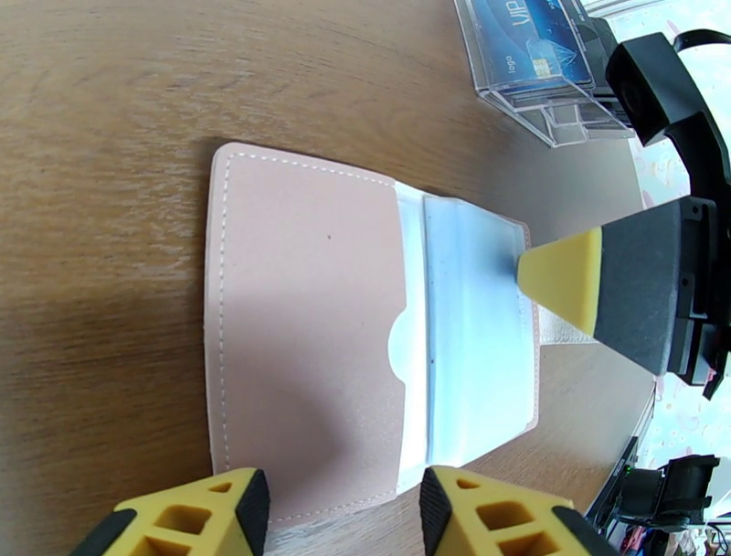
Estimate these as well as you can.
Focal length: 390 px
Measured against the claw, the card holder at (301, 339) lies left.
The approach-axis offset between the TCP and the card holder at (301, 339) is 2.6 cm.
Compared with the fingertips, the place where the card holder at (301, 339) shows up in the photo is higher.
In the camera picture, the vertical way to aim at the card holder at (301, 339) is up.
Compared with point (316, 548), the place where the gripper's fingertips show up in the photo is higher.
